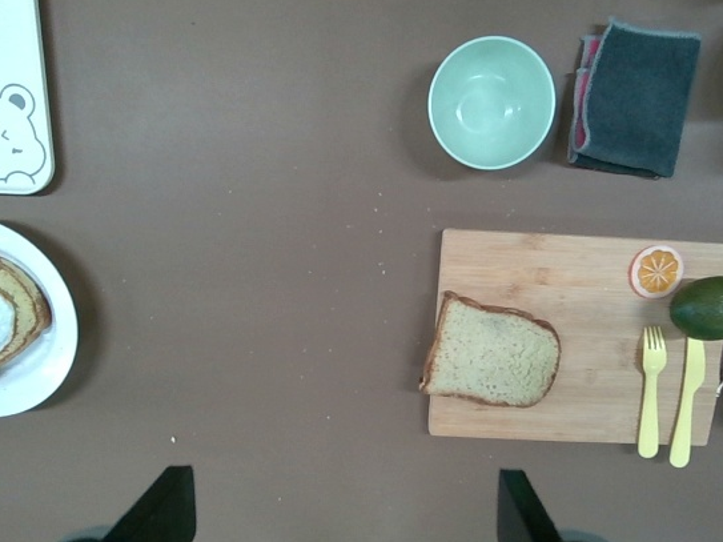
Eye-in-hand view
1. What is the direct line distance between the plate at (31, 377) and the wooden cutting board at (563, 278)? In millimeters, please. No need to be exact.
601 millimeters
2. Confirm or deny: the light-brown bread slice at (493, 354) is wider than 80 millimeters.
yes
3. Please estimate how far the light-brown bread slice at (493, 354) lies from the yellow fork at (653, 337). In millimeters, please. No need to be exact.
180 millimeters
